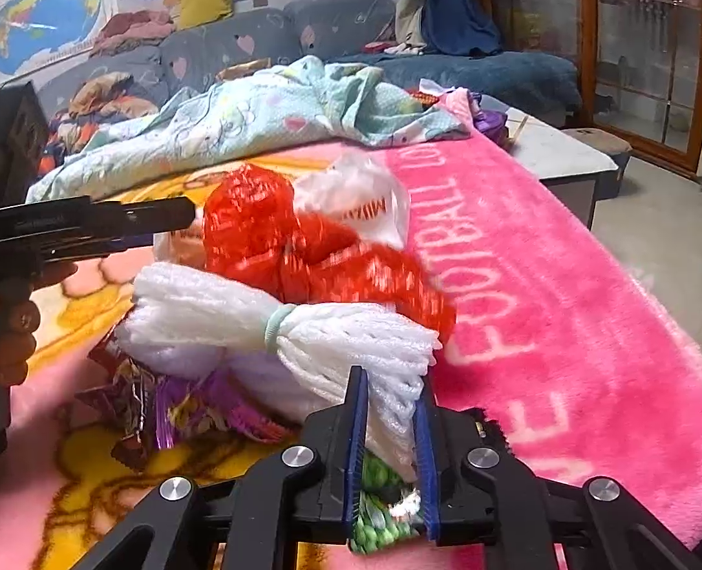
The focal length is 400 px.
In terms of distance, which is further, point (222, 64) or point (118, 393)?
point (222, 64)

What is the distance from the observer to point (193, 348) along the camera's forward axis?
15.9 centimetres

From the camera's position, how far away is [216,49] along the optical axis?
7.155ft

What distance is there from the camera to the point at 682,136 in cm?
152.7

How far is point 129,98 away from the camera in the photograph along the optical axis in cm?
179.5

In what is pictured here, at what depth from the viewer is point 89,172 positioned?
0.540m

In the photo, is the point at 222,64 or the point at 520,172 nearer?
the point at 520,172

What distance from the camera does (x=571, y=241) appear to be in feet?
0.916

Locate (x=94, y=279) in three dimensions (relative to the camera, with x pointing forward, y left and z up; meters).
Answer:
(0.351, 0.269, 0.005)

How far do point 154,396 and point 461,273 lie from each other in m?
0.215

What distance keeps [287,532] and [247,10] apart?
10.683 feet

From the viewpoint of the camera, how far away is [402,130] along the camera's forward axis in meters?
0.487

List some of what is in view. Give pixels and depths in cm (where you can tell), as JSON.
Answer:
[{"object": "white foam net", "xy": [289, 337]}, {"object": "sofa", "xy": [237, 39], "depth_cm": 222.6}, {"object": "light blue quilt", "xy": [263, 123], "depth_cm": 53.5}]

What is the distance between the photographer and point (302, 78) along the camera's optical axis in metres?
0.599

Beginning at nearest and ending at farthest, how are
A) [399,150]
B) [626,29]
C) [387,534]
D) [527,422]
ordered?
[387,534] < [527,422] < [399,150] < [626,29]

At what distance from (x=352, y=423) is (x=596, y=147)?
160.5 centimetres

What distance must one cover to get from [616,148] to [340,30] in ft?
7.166

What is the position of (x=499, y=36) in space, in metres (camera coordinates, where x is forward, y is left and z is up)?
(2.045, -0.910, 1.598)
